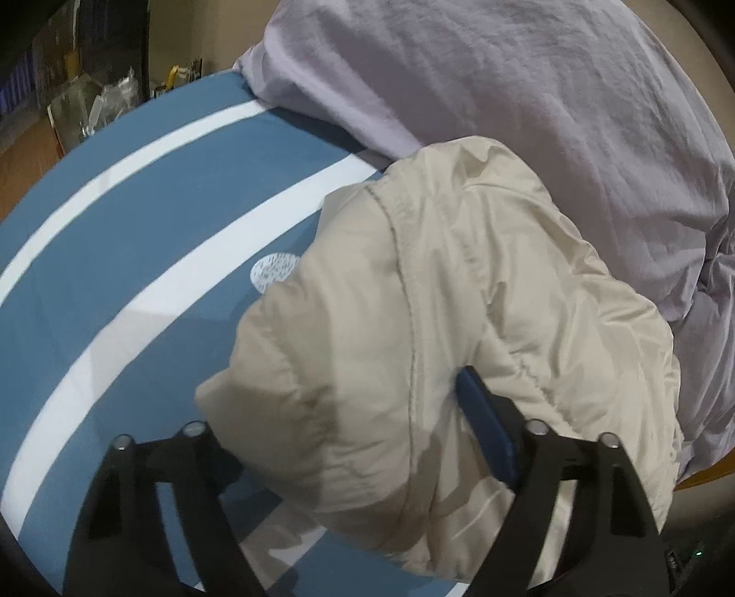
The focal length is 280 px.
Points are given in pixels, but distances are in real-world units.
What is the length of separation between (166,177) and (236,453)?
7.70 inches

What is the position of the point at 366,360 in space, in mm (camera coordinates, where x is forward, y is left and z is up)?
(89, 0, -19)

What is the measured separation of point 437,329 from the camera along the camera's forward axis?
4.20 inches

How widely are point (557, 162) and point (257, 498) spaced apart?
28.6 cm

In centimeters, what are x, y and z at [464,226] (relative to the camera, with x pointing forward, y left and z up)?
(12.7, -4.7, 3.6)

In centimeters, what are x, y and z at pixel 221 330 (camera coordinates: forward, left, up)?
(13.5, 7.6, -1.6)

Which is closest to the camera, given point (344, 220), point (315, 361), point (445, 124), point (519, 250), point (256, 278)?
point (315, 361)

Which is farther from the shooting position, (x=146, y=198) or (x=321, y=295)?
(x=146, y=198)

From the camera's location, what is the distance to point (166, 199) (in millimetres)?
151

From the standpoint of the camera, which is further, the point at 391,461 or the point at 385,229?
the point at 385,229

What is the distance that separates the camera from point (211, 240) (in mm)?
152

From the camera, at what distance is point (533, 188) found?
15.0 cm

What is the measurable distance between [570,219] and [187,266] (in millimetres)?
282

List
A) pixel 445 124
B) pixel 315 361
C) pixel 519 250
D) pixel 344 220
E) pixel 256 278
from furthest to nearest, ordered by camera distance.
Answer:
pixel 445 124 → pixel 256 278 → pixel 519 250 → pixel 344 220 → pixel 315 361

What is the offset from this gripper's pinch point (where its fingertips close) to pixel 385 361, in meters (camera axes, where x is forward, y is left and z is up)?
(-0.038, -0.007, 0.014)

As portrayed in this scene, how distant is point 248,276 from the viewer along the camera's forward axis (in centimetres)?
15.2

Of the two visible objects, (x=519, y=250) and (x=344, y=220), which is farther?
(x=519, y=250)

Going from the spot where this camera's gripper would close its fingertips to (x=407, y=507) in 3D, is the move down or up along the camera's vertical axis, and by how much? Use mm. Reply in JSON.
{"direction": "down", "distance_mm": 41}

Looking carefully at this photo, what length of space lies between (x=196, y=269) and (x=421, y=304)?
0.126 m

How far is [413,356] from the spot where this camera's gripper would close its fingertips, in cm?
3.9

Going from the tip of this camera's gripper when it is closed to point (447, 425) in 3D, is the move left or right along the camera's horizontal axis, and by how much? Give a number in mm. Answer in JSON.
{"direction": "right", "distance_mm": 32}

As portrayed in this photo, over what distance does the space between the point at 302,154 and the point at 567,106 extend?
21.5 centimetres

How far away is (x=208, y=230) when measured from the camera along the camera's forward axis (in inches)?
6.05

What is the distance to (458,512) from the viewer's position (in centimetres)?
8.6

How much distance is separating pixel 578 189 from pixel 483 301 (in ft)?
0.486

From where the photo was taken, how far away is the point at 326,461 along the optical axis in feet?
0.260

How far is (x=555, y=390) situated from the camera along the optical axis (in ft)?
0.369
